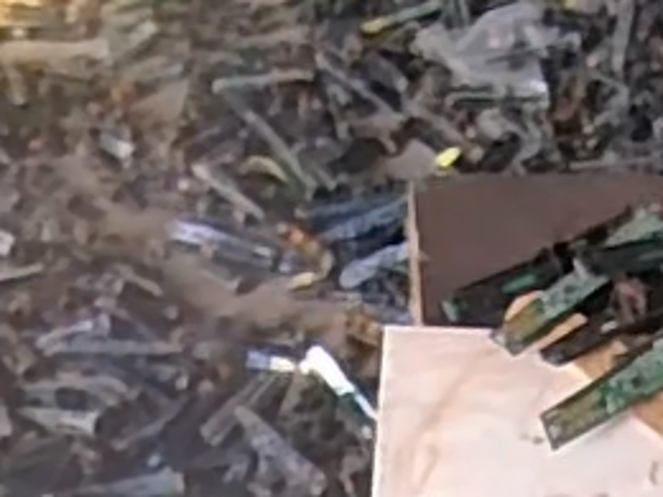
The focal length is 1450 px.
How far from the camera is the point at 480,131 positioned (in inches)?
54.01

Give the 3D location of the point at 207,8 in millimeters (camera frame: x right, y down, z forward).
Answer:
(-126, -246, 1510)

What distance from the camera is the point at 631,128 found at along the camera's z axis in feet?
4.381

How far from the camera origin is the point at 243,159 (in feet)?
4.299

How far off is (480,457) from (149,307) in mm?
699

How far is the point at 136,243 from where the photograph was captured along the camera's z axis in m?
1.241

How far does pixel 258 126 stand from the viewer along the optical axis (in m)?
1.341

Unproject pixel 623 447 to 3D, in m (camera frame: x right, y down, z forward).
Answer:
(0.105, 0.071, 0.513)

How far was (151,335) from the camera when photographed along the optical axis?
3.785 ft

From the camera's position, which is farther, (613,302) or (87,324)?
(87,324)

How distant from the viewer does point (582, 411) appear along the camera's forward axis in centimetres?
50.3

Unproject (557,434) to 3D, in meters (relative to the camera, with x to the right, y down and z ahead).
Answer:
(0.079, 0.065, 0.500)

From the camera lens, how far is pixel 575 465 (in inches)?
20.01

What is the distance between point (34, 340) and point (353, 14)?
1.796 feet

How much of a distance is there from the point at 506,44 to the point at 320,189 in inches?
11.88

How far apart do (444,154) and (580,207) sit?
2.183ft

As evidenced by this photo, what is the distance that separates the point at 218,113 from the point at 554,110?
1.044ft

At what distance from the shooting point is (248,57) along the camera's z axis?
1432 mm

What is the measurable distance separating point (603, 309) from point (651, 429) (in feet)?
0.179
